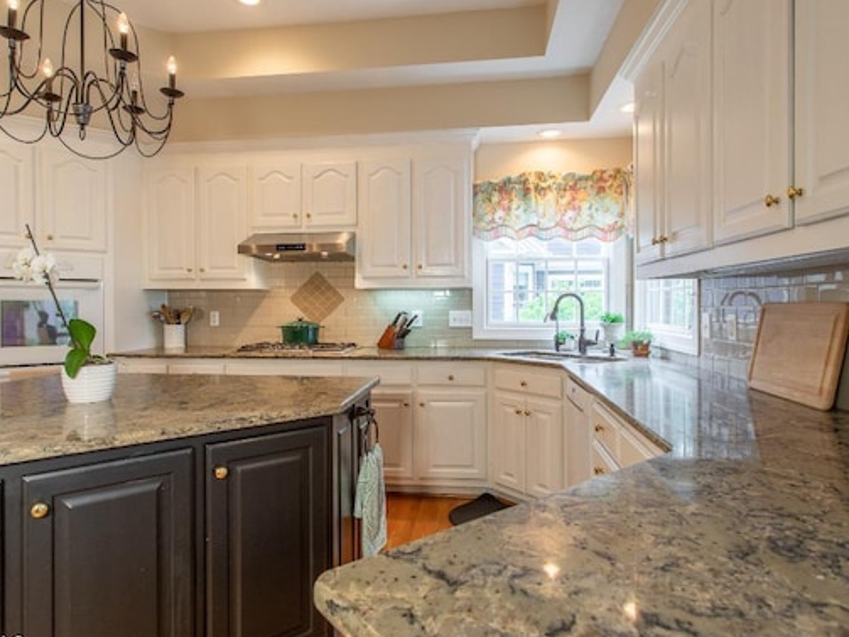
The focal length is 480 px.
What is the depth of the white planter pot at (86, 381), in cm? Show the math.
Opposite edges: (61, 382), (115, 382)
Actual size: about 17.7 cm
Size in the image = 115 - 61 = 54 px
Distance = focal length * actual size / size in the image = 480 * 17.7 / 54 = 157.3 cm
